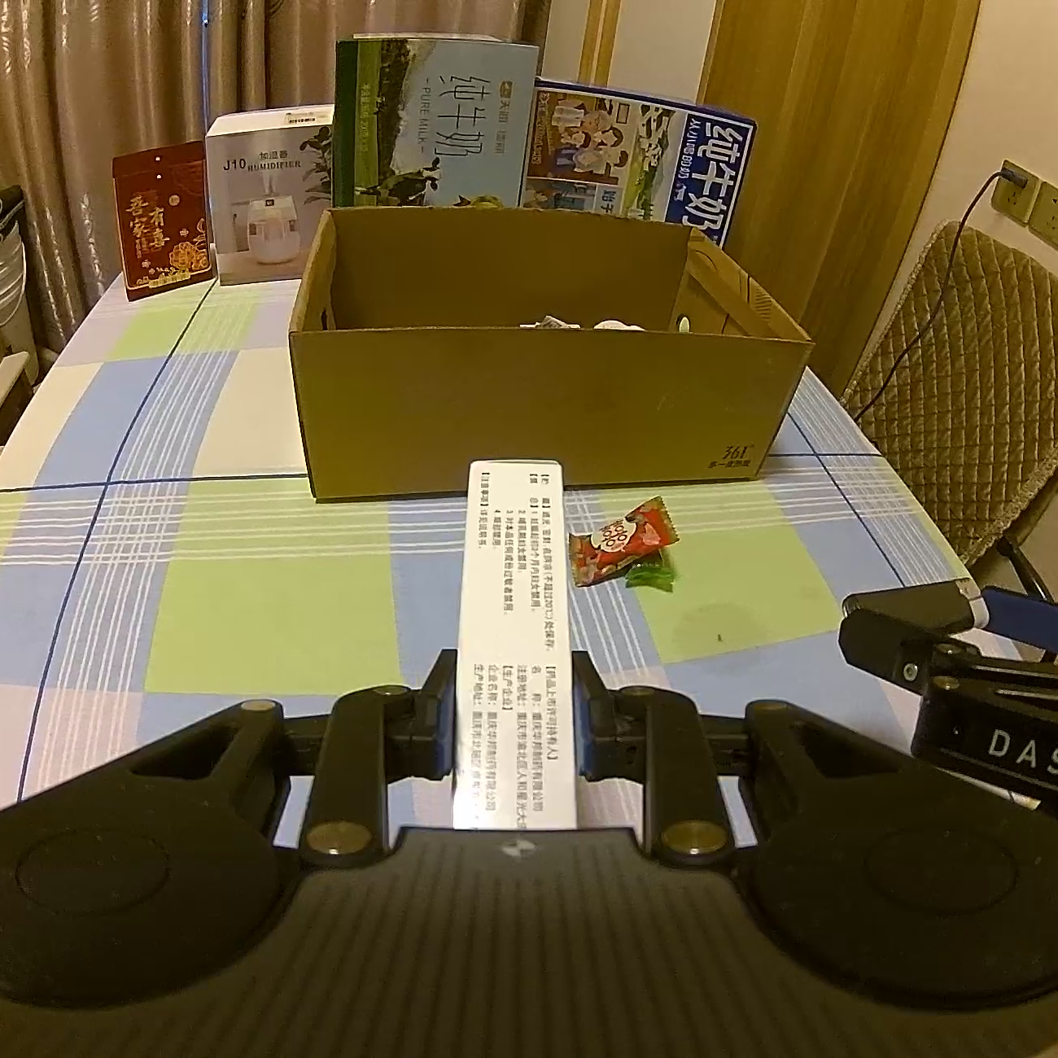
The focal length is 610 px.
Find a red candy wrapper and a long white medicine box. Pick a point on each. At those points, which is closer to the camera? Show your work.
Red candy wrapper: pixel (621, 549), depth ≈ 36.5 cm
Long white medicine box: pixel (513, 602), depth ≈ 14.2 cm
Comparison: 14.2 < 36.5
Answer: long white medicine box
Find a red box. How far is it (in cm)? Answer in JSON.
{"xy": [163, 216], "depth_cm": 51.7}
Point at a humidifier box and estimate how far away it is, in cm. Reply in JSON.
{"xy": [264, 194], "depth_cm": 53.3}
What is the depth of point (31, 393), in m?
1.112
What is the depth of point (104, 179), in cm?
112.2
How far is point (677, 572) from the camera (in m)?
0.390
